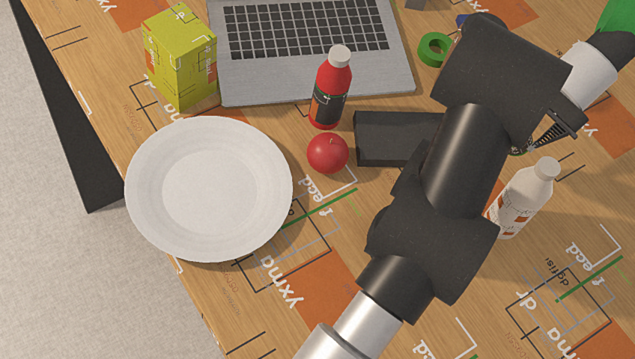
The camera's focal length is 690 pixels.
[request] Give me the range from the camera to the bottle at 331,89. I need it in inches. Roughly is fine. Number only.
[reply] 38
[request] Give me the range from the camera to the spot at 193,217. I need it in inches. Roughly is fine. Number only.
[reply] 38
[request] Give me the range from the camera to the spot at 395,76. I need it in inches. Roughly is fine. Number only.
[reply] 44
[request] Give me the range from the camera to the plate at 208,188. I need it in inches. Roughly is fine. Number only.
[reply] 39
